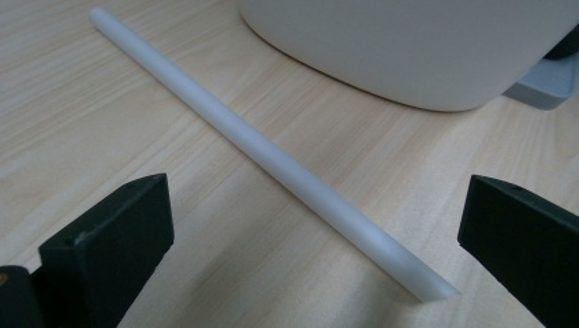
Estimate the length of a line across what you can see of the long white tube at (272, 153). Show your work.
Physical span ≈ 1.1 cm
Endpoints: (262, 166), (278, 147)
Apparent span = √((278 − 262)² + (166 − 147)²) = 25 px
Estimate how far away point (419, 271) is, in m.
0.11
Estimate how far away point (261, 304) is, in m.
0.11
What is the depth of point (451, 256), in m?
0.12
